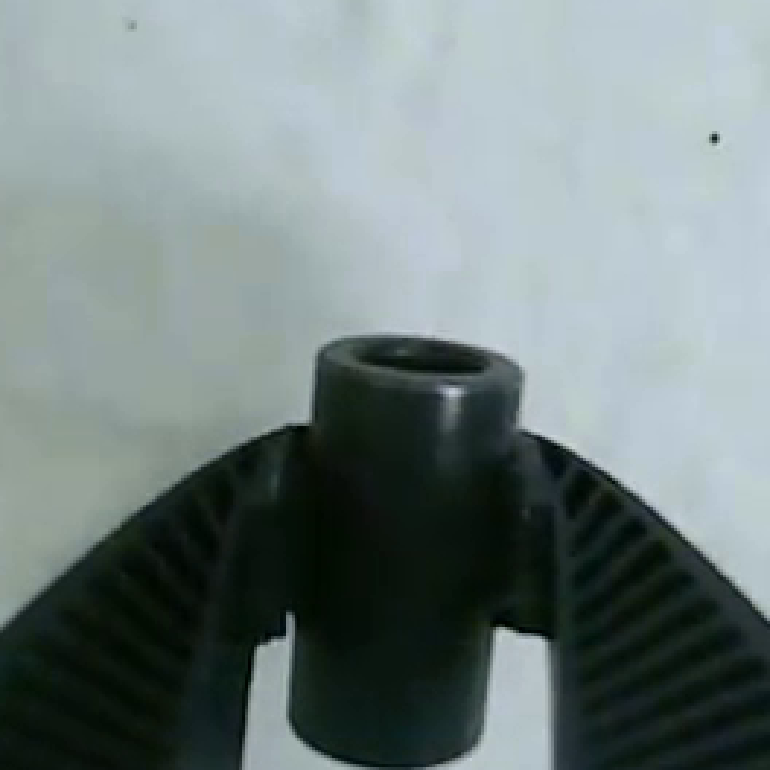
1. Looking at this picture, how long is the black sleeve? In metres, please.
0.041m.
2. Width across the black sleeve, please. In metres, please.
0.021m.
